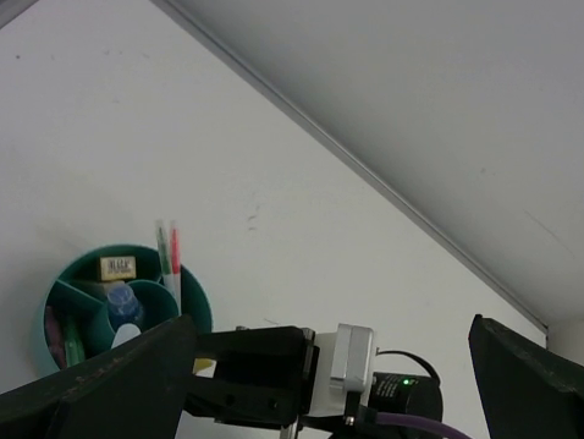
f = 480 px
Prompt: The small eraser at (116, 268): left or right of the hand?
Response: Left

Prompt: gripper pushed 4 inches where it points... still short of the small eraser at (116, 268)? Return a boolean.
Response: True

